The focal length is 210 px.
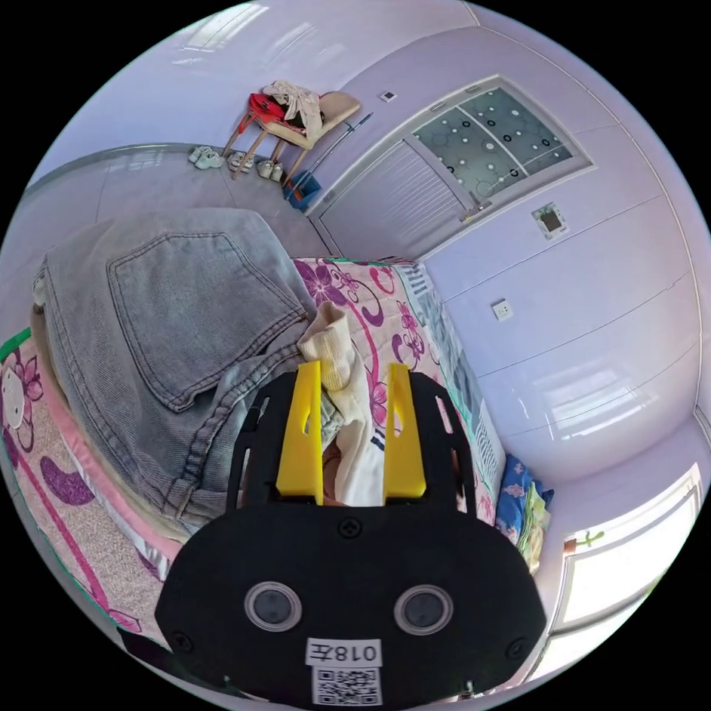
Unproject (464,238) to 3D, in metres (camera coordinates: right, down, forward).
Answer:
(0.688, -0.747, 1.125)

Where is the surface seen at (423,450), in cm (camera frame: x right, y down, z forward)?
(2.5, 3.5, 7.1)

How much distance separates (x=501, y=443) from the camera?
1.375 meters

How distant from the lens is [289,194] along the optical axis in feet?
4.778

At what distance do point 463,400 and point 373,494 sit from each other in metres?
0.780

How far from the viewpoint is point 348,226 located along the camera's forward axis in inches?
59.53

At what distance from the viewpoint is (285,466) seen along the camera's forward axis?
0.066 m

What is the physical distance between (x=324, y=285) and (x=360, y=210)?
4.375 feet

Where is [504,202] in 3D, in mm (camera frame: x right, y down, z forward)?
(901, -937, 896)

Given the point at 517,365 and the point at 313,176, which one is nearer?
the point at 517,365

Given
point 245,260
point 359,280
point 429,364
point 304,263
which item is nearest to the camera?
point 245,260

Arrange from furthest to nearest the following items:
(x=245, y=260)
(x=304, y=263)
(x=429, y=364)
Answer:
(x=429, y=364) > (x=304, y=263) > (x=245, y=260)

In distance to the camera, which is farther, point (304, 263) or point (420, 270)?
point (420, 270)

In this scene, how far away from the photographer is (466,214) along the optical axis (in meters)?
1.060

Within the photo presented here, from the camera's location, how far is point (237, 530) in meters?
0.040

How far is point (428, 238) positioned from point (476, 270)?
1.246ft

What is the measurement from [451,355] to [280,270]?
3.363ft

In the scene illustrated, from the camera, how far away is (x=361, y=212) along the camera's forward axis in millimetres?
1416

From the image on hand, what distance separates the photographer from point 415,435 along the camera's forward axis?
0.253 feet

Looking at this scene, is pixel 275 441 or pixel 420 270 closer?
pixel 275 441

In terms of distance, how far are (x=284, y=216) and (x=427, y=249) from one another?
1107 millimetres

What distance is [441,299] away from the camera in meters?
1.282

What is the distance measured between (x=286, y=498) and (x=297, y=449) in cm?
1.9
